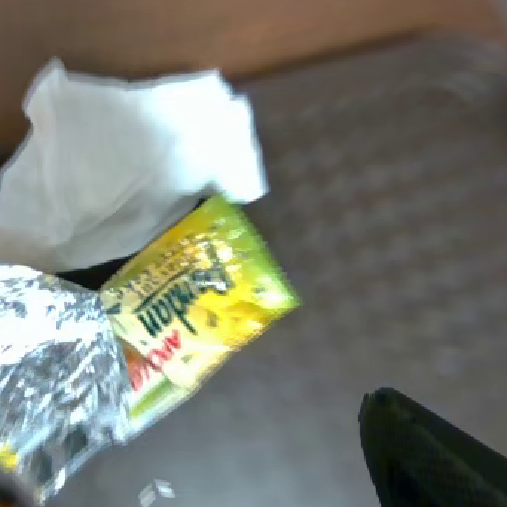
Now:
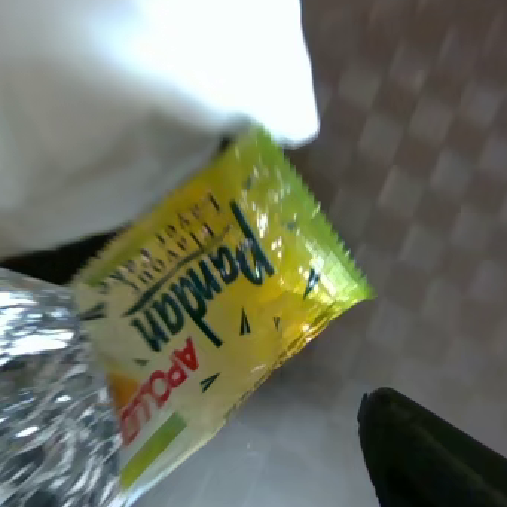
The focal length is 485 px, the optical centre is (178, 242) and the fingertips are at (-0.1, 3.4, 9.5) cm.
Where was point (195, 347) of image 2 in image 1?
[179, 335]
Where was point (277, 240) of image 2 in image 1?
[235, 265]
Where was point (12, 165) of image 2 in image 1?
[65, 212]
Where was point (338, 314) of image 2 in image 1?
[278, 317]
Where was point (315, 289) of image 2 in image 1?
[262, 299]
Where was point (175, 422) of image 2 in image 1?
[166, 384]
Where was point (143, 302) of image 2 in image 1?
[145, 304]
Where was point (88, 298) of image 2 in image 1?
[110, 300]
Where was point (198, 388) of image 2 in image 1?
[181, 362]
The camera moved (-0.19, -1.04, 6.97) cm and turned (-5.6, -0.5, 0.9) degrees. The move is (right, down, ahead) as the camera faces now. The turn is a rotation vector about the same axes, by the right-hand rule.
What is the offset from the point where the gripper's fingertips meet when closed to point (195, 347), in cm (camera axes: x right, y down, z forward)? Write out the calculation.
Match in image 1: (179, 335)
Lens distortion: small
Corrected for the turn = (179, 335) rotated by (5.6, 0.5, -0.9) degrees = (184, 287)
Disparity in y = 287 − 347 = -60 px
Pixels from centre = 287 − 242 = 45 px
Depth = (focal length × move down − pixels from centre × move ahead) / disparity = (485 × (-1.04) − 45 × 6.97) / (-60) = (-504.4 − 313.65) / (-60) = -818.05 / (-60) = 13.6 cm
Right of the camera = (x − centre x) × depth / focal length = (195 − 178) × 13.6 / 485 = 0.5 cm
Down from the camera = (y − centre y) × depth / focal length = (347 − 242) × 13.6 / 485 = 2.9 cm
Offset = (right, down, depth) − fingertips = (0.5, 2.9, 13.6) − (-0.1, 3.4, 9.5) = (0.6, -0.5, 4.1) cm
Between the fingers? no
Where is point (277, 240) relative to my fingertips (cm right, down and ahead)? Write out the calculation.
Match in image 1: (235, 265)
Lens distortion: small
Corrected for the turn = (235, 265) rotated by (5.6, 0.5, -0.9) degrees = (239, 217)
Disparity in x = 239 − 277 = -38 px
Pixels from centre = 239 − 178 = 61 px
Depth = (focal length × move right − pixels from centre × move ahead) / disparity = (485 × (-0.19) − 61 × 6.97) / (-38) = (-92.15 − 425.17) / (-38) = -517.32 / (-38) = 13.6 cm
Right of the camera = (x − centre x) × depth / focal length = (277 − 178) × 13.6 / 485 = 2.8 cm
Down from the camera = (y − centre y) × depth / focal length = (240 − 242) × 13.6 / 485 = -0.1 cm
Offset = (right, down, depth) − fingertips = (2.8, -0.1, 13.6) − (-0.1, 3.4, 9.5) = (2.9, -3.5, 4.1) cm
Between the fingers? no
